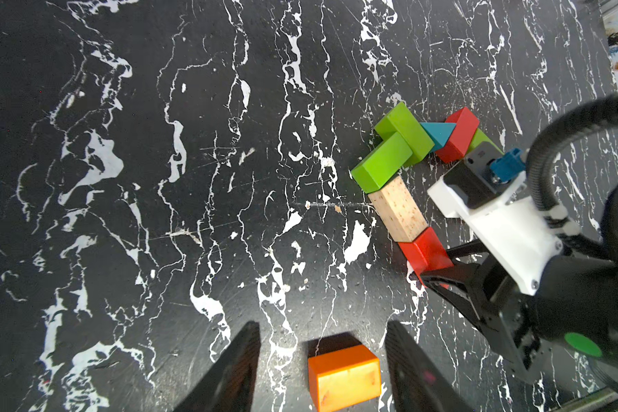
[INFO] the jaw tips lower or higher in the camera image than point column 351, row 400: higher
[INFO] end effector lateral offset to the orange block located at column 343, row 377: right 16mm
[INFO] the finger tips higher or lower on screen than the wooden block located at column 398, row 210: lower
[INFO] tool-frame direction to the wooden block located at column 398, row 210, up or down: down
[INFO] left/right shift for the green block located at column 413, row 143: right 96mm
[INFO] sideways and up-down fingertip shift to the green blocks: right 60mm; up 16mm
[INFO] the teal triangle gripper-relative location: right 130mm; up 34mm; forward 206mm
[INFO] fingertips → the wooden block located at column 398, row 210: 165mm
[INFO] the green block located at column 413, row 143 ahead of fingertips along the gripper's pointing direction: 188mm
